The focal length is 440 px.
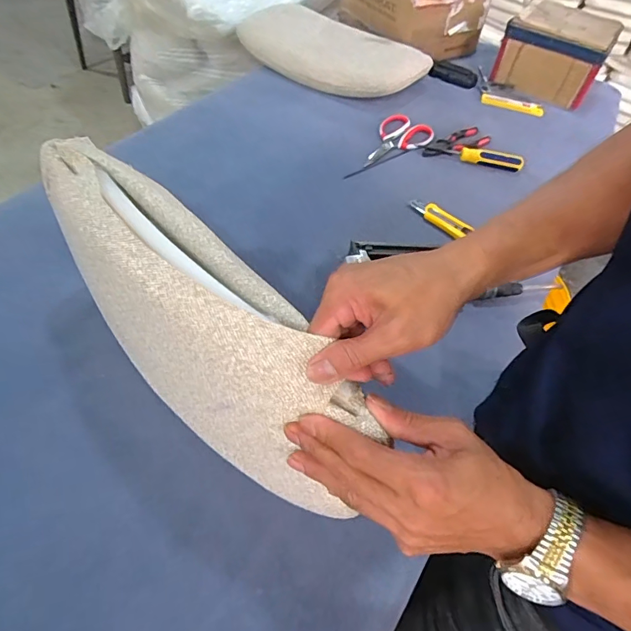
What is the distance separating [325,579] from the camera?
0.41 m

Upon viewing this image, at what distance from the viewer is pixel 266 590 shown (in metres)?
0.40

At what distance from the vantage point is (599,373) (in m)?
0.29

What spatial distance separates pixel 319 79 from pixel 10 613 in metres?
0.97

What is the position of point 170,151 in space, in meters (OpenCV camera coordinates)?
(-0.254, -0.286, 0.777)

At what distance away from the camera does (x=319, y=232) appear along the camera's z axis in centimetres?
70.3

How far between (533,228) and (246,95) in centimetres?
82.3

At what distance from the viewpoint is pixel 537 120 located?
3.209ft

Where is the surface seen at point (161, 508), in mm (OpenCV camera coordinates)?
(-149, 187, 431)

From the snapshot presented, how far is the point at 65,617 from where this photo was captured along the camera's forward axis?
14.73 inches

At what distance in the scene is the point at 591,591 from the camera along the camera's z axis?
0.25 meters

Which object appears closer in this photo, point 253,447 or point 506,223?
point 506,223

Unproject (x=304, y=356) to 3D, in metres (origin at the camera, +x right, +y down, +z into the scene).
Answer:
(-0.007, 0.027, 0.293)

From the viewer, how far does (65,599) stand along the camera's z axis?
38.3cm

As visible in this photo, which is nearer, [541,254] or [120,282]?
[541,254]

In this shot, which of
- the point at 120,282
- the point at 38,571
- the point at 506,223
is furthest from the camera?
the point at 38,571

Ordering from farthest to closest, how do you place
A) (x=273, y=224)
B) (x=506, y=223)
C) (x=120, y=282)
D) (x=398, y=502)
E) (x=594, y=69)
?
(x=594, y=69) > (x=273, y=224) > (x=120, y=282) > (x=506, y=223) > (x=398, y=502)

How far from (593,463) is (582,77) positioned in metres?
0.98

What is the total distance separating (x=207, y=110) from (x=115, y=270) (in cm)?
66.1

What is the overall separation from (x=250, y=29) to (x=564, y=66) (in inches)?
27.42

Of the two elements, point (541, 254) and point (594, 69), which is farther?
point (594, 69)

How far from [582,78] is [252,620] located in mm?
1140

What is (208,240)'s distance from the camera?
37.5 centimetres
